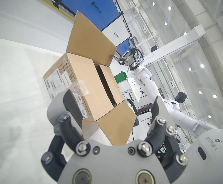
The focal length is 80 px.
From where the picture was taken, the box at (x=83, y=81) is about 26 centimetres away.
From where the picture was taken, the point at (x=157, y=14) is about 478 centimetres away.
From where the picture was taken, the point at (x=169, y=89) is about 582 centimetres away.
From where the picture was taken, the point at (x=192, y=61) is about 473 centimetres away.
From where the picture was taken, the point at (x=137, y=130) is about 276 centimetres away.
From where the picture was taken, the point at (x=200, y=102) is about 498 centimetres away.
